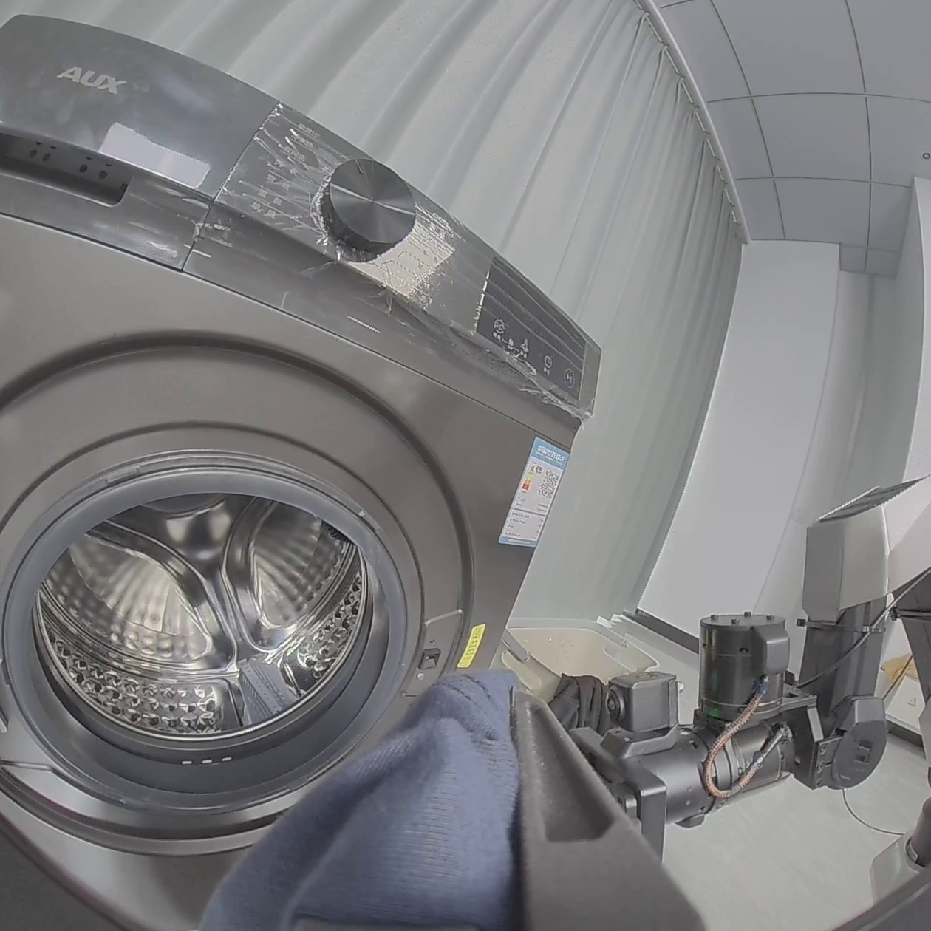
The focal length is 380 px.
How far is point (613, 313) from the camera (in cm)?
128.5
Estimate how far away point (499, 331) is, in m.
0.288
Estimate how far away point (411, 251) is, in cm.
22.3
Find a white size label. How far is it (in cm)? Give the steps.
Position in the image: (544, 469)
Opposite edges: (516, 544), (553, 445)
Span in the image = sqrt((553 - 516)^2 + (544 - 445)^2) = 106 px
Physical span ≈ 10.9 cm
Distance from the camera = focal length * physical span / span in the image = 380 * 10.9 / 106 = 39.1 cm
